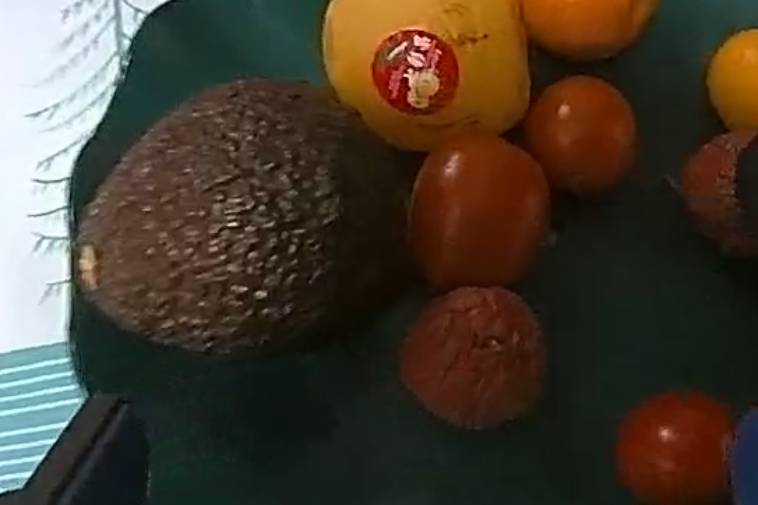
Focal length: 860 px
The sticker at x=416, y=71: how wide? Looks like 0.020 m.
Could you tell me the width of the avocado at x=244, y=228? Somewhere near 0.068 m.
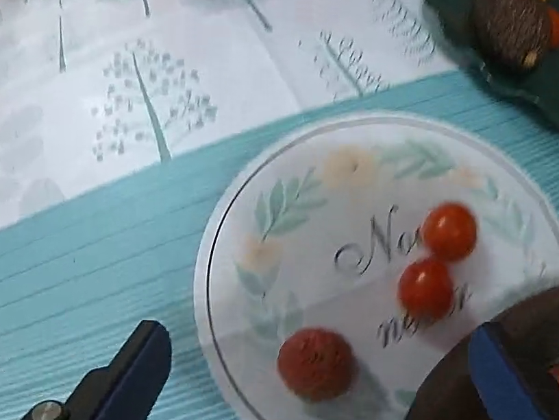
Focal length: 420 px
The small red fruit at x=425, y=289: how wide? Looks like 0.025 m.
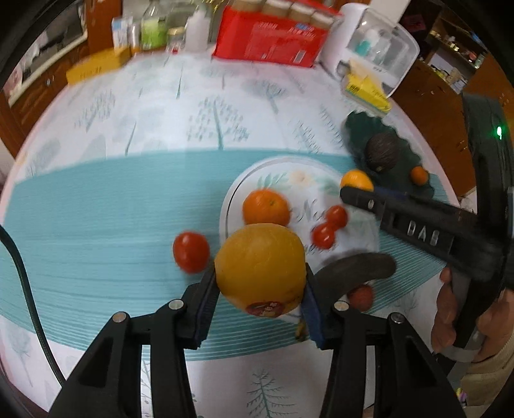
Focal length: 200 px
The yellow fruit at x=259, y=266: how wide? Looks like 0.046 m.
